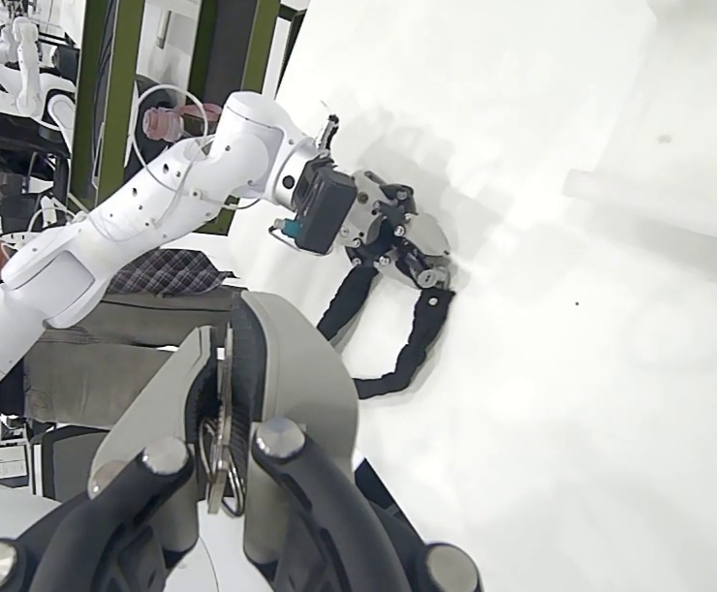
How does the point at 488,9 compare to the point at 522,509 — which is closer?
the point at 522,509

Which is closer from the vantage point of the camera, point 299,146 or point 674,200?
point 674,200

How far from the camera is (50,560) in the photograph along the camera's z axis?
0.185 ft

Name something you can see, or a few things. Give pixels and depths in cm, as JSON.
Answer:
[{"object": "small metal key", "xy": [219, 455], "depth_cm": 10.7}]

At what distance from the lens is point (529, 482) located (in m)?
0.438

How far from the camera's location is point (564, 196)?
17.17 inches

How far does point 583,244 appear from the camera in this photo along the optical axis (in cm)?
42.2

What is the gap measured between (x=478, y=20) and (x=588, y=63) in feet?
0.421

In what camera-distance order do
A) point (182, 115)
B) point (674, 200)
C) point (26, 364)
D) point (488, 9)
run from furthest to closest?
point (182, 115) → point (26, 364) → point (488, 9) → point (674, 200)

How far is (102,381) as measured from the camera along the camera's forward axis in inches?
32.31

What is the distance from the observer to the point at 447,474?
496 mm

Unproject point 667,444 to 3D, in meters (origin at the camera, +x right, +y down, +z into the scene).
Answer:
(0.216, 0.106, 0.372)

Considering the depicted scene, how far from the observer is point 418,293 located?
53.8 centimetres

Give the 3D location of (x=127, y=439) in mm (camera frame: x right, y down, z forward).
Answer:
(-46, 29, 83)

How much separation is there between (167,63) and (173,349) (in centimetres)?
229.6

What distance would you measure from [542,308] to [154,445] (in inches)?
16.25

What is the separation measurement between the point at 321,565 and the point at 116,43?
111.0 cm

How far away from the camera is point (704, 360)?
0.361 m
